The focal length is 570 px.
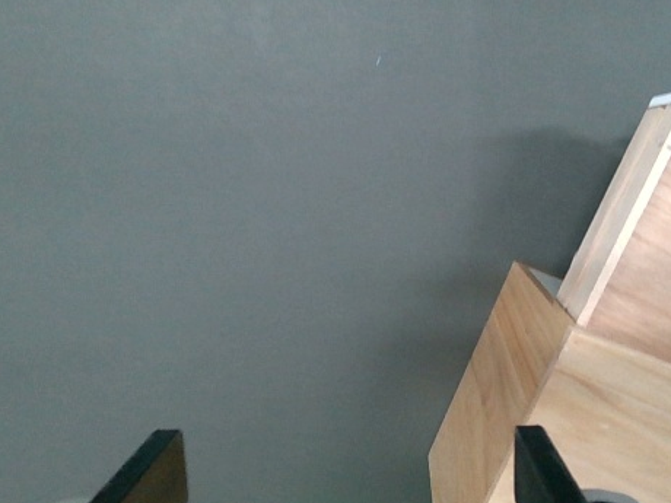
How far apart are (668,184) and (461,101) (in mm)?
214

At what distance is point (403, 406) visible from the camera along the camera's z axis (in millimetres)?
658

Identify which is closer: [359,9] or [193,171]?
[359,9]

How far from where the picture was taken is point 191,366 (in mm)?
674

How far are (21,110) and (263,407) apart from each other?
41.6cm

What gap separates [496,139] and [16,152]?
1.673 ft

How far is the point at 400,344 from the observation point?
641 millimetres

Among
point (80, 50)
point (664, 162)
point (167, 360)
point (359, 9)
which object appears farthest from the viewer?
point (167, 360)

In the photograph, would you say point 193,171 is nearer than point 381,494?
Yes

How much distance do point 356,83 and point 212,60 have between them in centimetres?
14.9

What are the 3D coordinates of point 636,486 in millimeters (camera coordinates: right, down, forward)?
(233, 183, 416)

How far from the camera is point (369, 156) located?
1.947 feet

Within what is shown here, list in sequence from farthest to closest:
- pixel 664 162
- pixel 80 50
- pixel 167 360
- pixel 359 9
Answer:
pixel 167 360 → pixel 80 50 → pixel 359 9 → pixel 664 162

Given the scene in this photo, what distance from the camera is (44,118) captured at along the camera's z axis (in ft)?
2.04

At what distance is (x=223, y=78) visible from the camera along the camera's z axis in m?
0.59

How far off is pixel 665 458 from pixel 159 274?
20.68 inches

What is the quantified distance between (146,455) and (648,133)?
0.46 metres

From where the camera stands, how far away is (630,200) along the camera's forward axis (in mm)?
426

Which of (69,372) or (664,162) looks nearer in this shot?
(664,162)

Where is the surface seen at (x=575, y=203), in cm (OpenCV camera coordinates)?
(25.6, -5.1, 58.1)

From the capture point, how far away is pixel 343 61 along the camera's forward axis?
0.57 metres

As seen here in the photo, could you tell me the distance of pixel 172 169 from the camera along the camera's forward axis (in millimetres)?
619

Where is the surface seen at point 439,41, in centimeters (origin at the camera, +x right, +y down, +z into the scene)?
(10.5, -21.1, 55.9)
